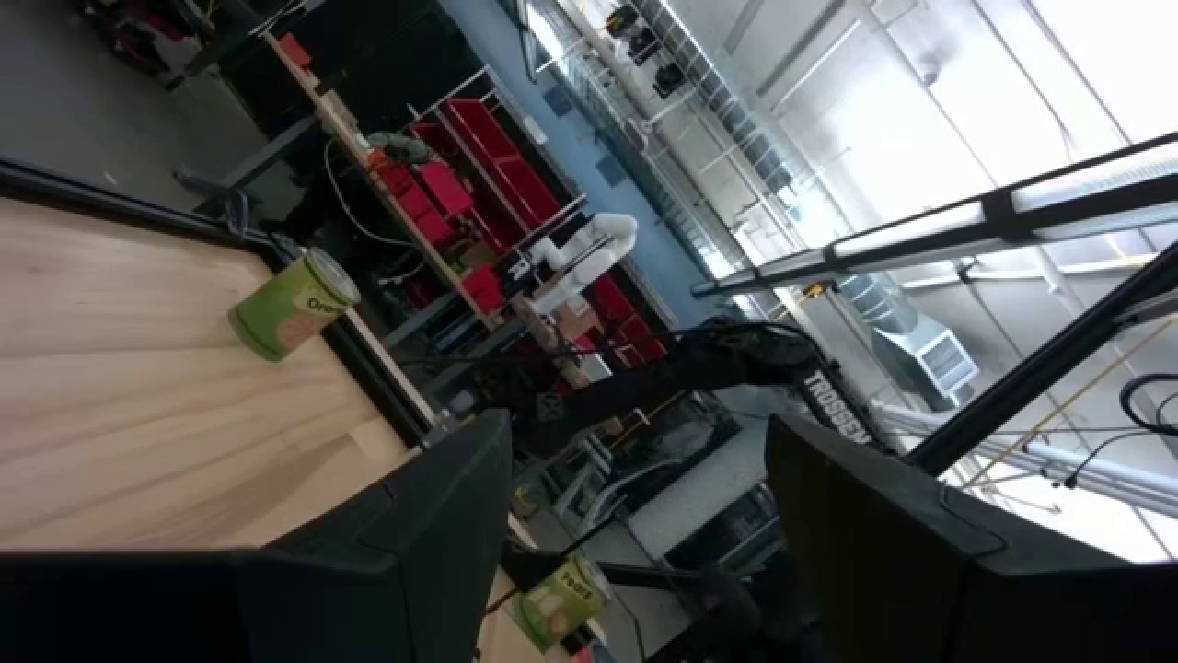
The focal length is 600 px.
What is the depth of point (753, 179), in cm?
434.1
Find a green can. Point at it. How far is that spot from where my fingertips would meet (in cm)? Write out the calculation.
Where the fingertips would meet: at (648, 441), depth ≈ 11.0 cm
Green can: at (308, 295), depth ≈ 56.5 cm
Ahead = object depth - fingertip depth = 56.5 - 11.0 = 45.5 cm
Right of the fingertips ≈ -28.1 cm
Down from the fingertips ≈ -5.9 cm
Distance = √(ahead² + right² + down²) = √(45.5² + (-28.1)² + (-5.9)²) = 53.8 cm
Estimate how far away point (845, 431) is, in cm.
57.3
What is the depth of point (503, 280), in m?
3.237
